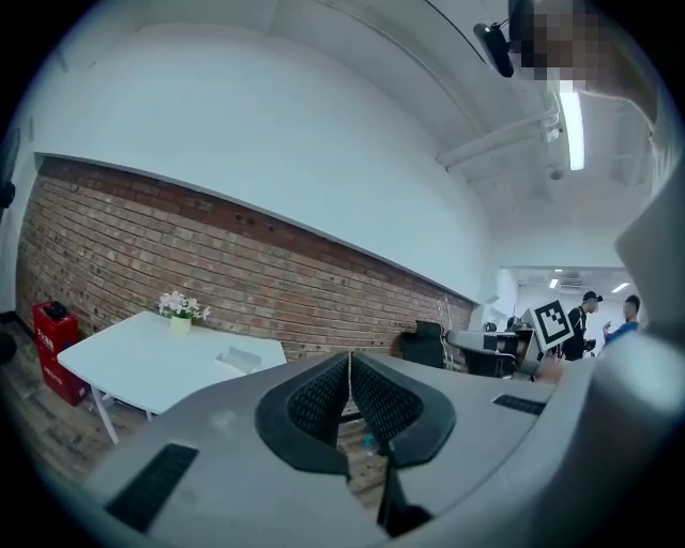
From where the picture was taken, the point at (x=325, y=325) is about 1020 mm away.
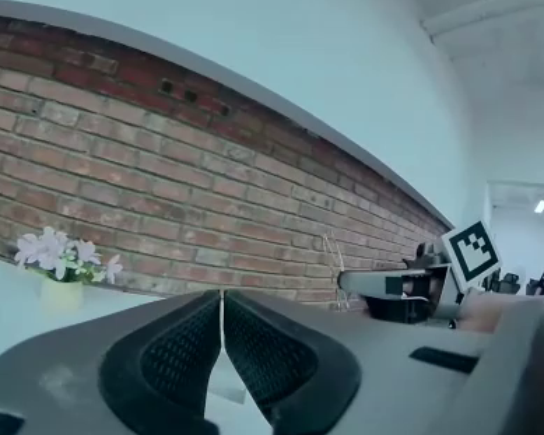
From where the picture was taken, the point at (x=113, y=224) is about 463 mm away.
